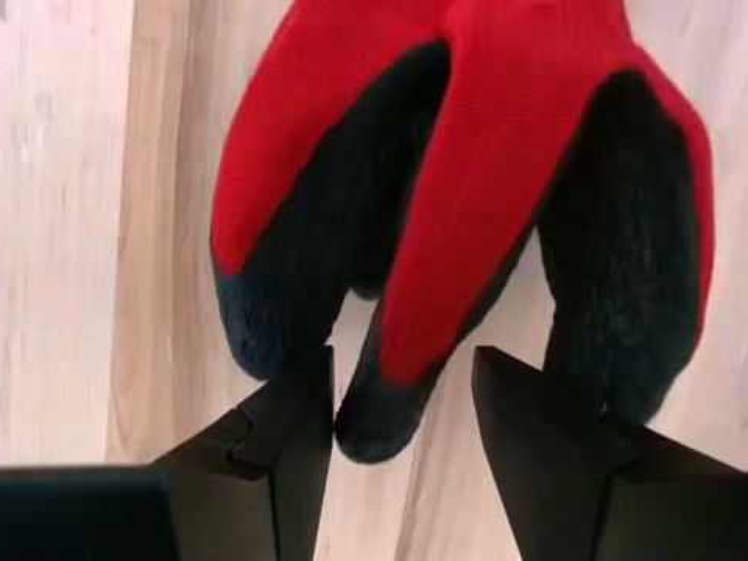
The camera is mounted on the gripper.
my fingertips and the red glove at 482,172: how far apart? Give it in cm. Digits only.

4.9

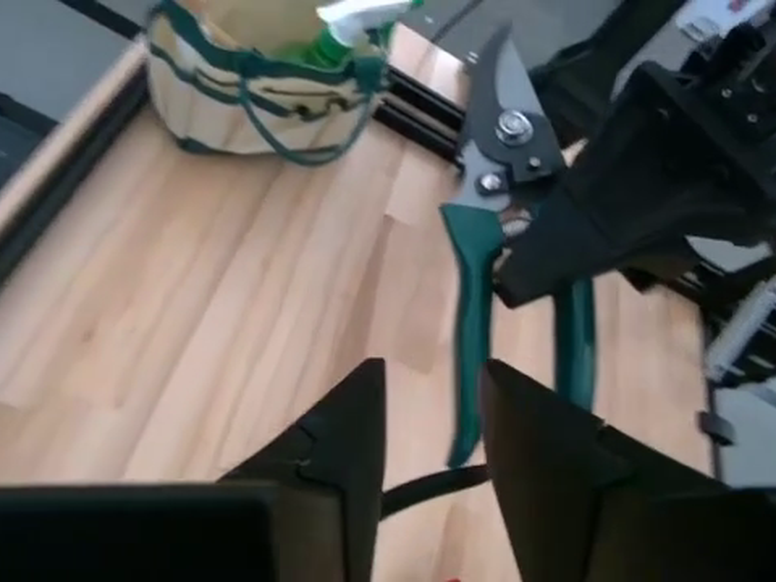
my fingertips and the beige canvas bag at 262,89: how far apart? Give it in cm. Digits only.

35.1

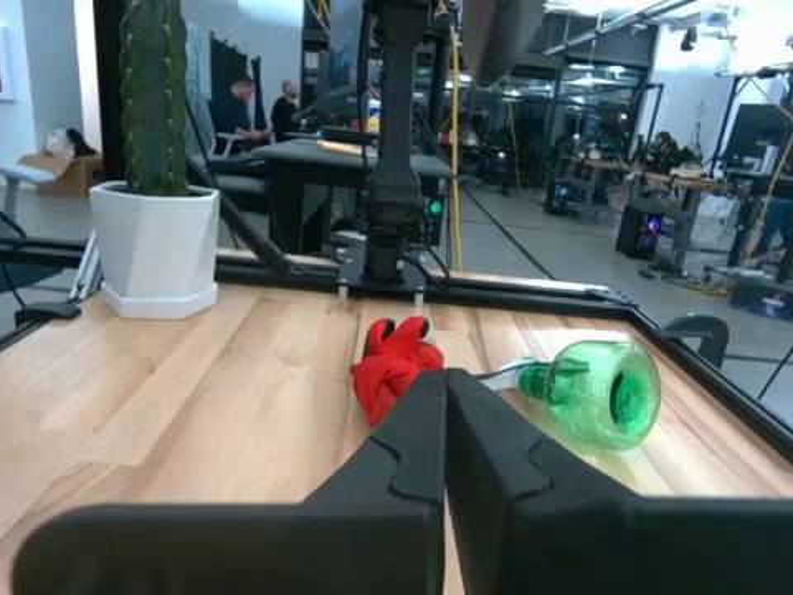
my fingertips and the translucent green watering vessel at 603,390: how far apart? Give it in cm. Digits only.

34.9

